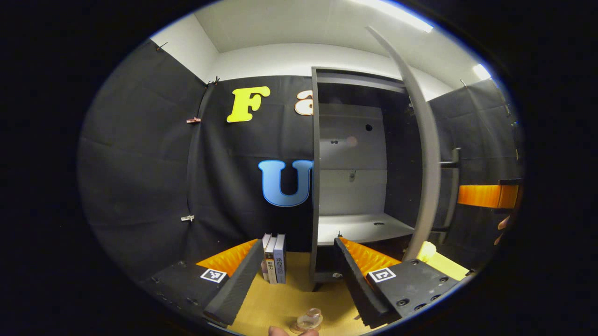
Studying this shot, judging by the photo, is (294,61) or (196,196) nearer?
(196,196)

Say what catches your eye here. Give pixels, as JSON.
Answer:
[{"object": "wooden table", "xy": [270, 304]}]

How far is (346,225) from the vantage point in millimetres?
518

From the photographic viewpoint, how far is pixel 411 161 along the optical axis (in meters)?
0.435

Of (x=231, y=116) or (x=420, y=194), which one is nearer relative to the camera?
(x=420, y=194)

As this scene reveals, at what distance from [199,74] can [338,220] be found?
1.478 metres

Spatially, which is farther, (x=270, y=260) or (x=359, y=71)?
(x=270, y=260)

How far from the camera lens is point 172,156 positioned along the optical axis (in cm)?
63.6

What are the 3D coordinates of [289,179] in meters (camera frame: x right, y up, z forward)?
(-0.043, -0.061, 0.836)

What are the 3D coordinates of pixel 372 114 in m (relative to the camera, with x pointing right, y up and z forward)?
(0.390, 0.332, 0.663)

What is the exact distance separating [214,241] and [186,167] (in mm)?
618

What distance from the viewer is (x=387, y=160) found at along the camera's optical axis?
25.53 inches

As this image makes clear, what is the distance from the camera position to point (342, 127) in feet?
2.195

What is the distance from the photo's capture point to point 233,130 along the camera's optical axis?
0.853 m

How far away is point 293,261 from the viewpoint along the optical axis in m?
0.707

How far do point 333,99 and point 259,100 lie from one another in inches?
20.50

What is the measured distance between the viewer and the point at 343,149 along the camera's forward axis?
2.194 feet

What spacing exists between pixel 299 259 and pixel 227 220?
1.732 ft
